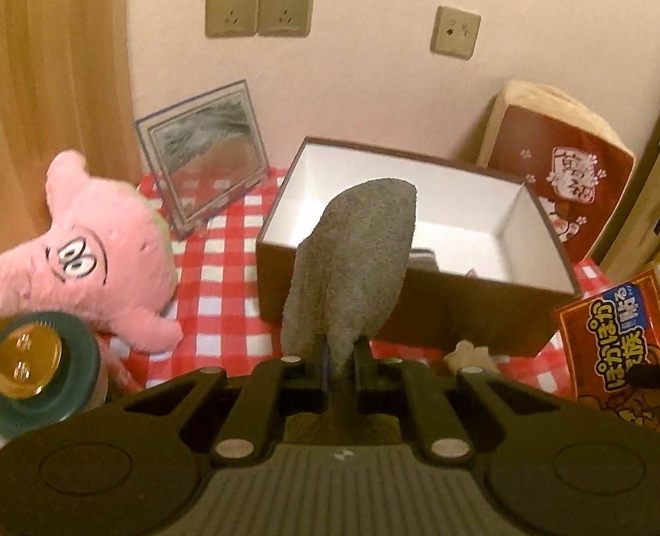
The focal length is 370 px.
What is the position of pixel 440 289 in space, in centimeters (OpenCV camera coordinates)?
(10.6, 2.1, 34.2)

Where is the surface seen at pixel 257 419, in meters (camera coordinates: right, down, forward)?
(-0.015, 0.032, 0.072)

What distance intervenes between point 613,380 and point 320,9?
62.8 centimetres

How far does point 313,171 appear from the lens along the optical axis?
54.9 cm

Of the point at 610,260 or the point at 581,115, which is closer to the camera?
the point at 581,115

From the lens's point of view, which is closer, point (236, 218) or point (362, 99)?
point (236, 218)

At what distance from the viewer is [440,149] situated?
0.700 m

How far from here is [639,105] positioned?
2.111ft

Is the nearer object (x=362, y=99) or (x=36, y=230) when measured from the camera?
(x=36, y=230)

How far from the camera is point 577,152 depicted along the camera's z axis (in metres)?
0.439

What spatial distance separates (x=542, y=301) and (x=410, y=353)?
159mm

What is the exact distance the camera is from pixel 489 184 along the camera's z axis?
0.517m

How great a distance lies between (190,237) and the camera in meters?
0.506

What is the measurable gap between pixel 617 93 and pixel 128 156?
108.2 centimetres

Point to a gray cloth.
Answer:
(354, 256)

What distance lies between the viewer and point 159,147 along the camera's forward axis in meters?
0.427

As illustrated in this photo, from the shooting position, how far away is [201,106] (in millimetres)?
474

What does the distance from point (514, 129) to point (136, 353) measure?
0.579 m
